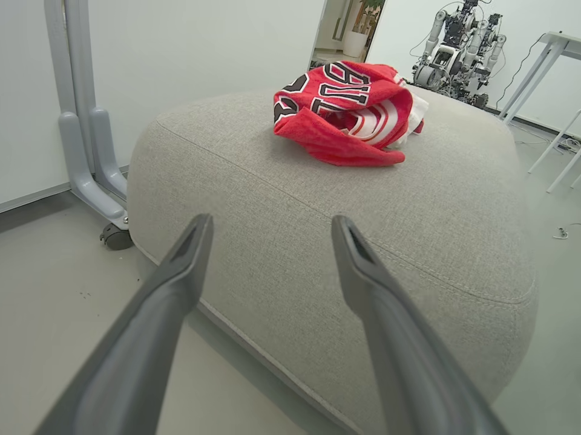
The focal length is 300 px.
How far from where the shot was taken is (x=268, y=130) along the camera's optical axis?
1.270ft

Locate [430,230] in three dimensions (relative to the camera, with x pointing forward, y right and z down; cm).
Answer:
(30.4, 13.9, 1.2)

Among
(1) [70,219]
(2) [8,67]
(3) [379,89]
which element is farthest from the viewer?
(1) [70,219]

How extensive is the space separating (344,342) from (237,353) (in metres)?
0.27

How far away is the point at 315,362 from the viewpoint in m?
0.35

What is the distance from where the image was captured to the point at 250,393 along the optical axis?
0.47 metres

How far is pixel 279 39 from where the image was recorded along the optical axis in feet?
3.59

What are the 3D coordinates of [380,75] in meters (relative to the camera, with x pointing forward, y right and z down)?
(0.346, 0.106, -0.166)

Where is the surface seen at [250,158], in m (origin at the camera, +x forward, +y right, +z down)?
(0.351, -0.047, -0.072)

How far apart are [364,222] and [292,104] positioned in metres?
0.16

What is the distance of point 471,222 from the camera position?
1.071 feet

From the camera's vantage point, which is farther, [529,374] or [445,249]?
[529,374]

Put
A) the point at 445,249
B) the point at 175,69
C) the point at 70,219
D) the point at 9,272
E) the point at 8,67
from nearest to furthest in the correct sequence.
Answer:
the point at 445,249, the point at 8,67, the point at 9,272, the point at 70,219, the point at 175,69

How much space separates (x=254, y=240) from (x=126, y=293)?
0.37 meters

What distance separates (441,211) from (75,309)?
1.942ft

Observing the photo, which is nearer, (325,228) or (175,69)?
(325,228)

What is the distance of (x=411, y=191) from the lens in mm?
340

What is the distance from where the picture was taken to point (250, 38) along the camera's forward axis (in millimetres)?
956

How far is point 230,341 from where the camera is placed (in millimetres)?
531

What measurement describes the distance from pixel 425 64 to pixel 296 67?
1.72m

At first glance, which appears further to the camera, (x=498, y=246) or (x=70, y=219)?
(x=70, y=219)

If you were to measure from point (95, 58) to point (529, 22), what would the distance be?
3.65m

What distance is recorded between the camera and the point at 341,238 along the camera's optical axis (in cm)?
9.8
